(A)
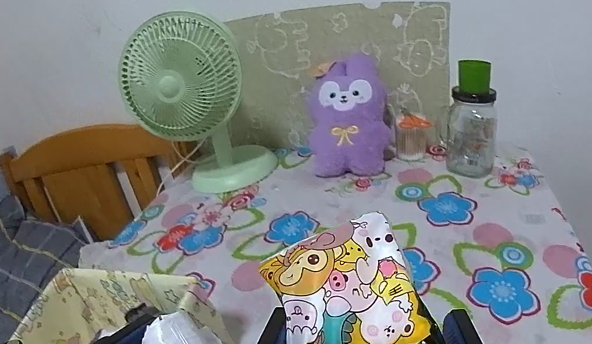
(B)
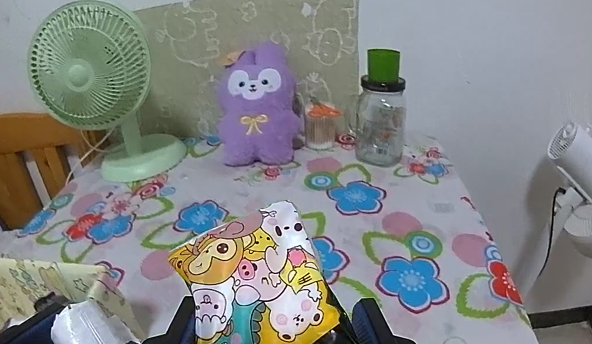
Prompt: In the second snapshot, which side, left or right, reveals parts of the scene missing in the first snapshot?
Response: Right.

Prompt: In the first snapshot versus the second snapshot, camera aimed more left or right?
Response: Left.

